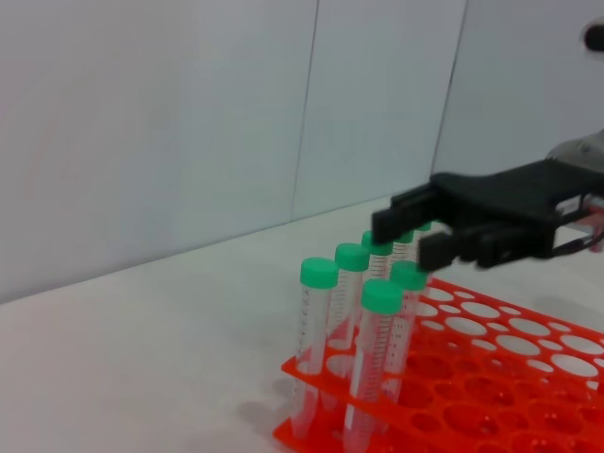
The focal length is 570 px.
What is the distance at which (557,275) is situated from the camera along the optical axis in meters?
0.701

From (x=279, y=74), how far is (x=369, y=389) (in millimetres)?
405

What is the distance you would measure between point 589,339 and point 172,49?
0.411 m

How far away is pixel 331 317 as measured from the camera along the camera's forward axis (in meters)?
0.360

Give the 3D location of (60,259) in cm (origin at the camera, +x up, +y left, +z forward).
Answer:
(-2.5, 19.8, 48.9)

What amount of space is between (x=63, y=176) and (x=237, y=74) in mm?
204

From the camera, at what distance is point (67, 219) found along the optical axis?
48.1cm

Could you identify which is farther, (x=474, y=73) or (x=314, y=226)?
(x=474, y=73)

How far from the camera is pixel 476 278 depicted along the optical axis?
657 millimetres

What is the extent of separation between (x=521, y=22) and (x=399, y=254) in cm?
65.4

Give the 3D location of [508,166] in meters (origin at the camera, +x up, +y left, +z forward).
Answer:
(0.102, -0.348, 0.947)

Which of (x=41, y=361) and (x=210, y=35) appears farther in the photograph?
(x=210, y=35)

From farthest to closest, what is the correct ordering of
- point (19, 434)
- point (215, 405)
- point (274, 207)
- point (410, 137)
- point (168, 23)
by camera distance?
point (410, 137), point (274, 207), point (168, 23), point (215, 405), point (19, 434)

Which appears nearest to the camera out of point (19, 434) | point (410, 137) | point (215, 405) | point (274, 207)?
point (19, 434)

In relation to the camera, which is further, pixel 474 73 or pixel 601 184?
pixel 474 73

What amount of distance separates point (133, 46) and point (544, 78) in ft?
2.173

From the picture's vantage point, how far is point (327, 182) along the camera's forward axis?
76.6 centimetres

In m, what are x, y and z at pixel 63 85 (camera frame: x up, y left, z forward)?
(0.110, 0.177, 0.442)

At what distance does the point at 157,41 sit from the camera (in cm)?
49.4

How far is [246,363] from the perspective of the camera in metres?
0.432

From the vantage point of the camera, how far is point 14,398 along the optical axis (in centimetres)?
36.3

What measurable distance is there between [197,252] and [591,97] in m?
0.632

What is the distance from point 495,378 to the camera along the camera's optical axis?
368 millimetres
